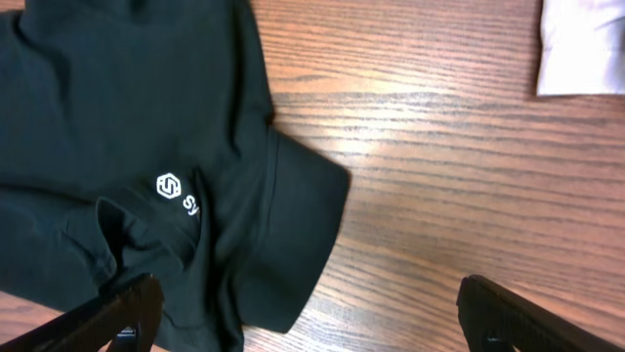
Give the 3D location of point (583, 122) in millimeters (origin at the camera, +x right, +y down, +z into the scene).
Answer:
(178, -34, 204)

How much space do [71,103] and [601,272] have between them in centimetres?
45.2

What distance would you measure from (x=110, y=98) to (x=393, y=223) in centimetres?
27.4

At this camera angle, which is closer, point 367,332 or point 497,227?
point 497,227

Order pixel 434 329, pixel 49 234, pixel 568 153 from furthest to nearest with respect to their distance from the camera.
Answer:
pixel 49 234, pixel 434 329, pixel 568 153

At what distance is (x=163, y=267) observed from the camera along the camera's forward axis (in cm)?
26.3

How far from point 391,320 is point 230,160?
0.178m

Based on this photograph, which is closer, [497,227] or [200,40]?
[497,227]

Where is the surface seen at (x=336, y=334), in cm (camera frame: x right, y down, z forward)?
(2.2, 13.0, 25.7)

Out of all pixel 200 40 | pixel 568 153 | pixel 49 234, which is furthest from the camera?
pixel 49 234

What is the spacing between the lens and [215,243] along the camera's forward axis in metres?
0.256

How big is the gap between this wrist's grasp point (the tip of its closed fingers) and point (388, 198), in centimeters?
15.6

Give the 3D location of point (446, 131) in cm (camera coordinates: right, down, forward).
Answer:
(9.8, -3.1, 22.5)

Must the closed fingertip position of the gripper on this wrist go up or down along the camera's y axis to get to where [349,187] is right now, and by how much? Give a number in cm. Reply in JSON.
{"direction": "up", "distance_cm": 2.5}

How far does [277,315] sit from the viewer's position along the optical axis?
26.4cm

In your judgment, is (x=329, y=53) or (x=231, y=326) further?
(x=231, y=326)

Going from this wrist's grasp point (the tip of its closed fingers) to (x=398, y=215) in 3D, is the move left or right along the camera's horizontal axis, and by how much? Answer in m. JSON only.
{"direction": "right", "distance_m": 0.067}

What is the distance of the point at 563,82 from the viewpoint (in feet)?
0.624

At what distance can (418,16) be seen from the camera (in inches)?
8.84

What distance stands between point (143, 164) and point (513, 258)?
31.0 cm

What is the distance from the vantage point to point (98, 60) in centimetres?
29.0

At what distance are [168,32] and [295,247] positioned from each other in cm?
21.1

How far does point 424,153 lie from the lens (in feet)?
0.755

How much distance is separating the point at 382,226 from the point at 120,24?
11.17 inches

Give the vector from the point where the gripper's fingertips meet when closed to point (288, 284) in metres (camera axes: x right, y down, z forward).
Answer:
(-0.017, 0.055, 0.165)

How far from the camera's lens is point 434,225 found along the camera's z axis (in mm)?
232

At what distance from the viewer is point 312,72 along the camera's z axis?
24.6 centimetres
